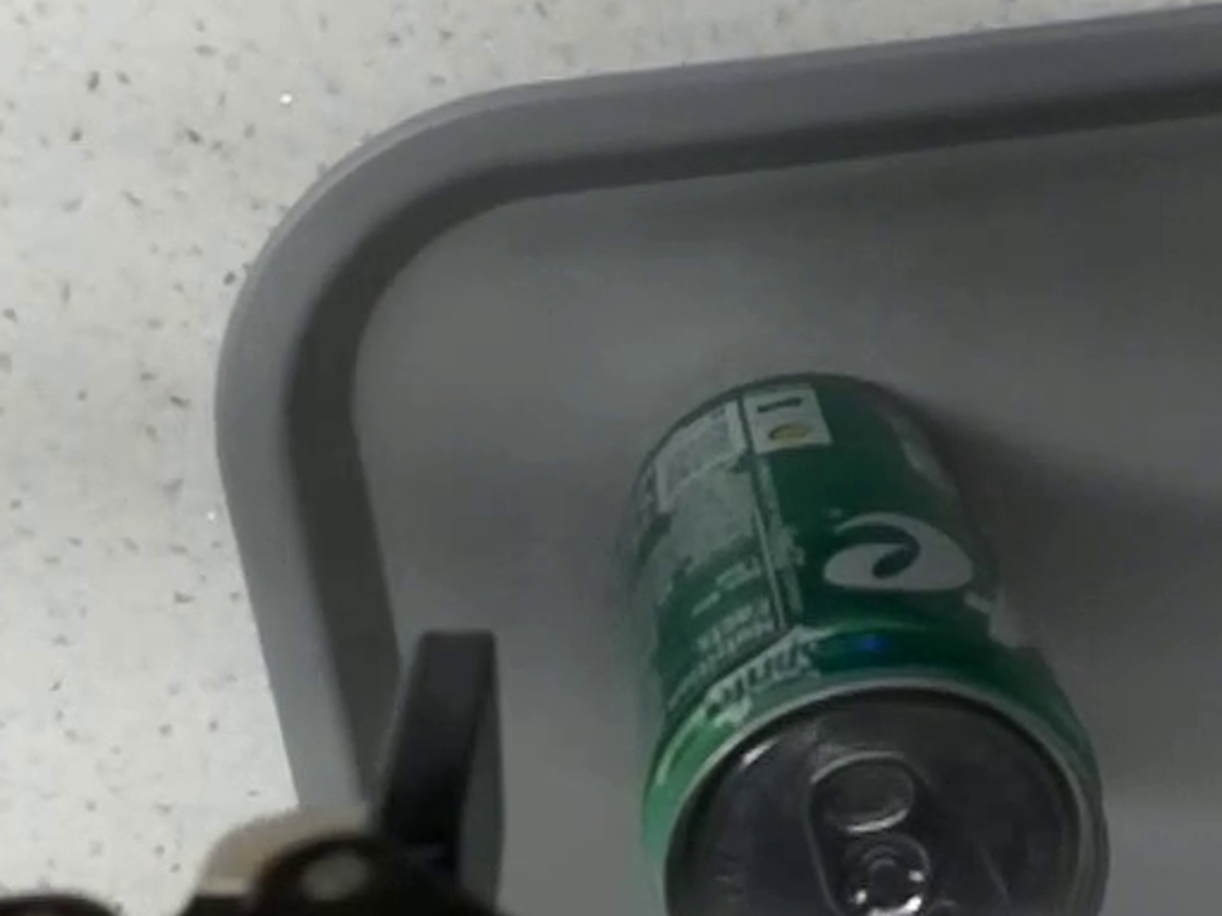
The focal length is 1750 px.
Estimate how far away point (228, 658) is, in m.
0.32
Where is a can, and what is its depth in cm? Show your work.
Location: (874, 788)
Edge pixels: (645, 784), (1032, 643)
Apparent size = √((1032 - 645)² + (784 - 643)²) = 412 px
Physical size ≈ 5.0 cm
Depth = focal length × physical size / apparent size = 1750 × 5.0 / 412 = 21.2 cm
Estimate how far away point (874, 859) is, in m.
0.21
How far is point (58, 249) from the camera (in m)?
0.28
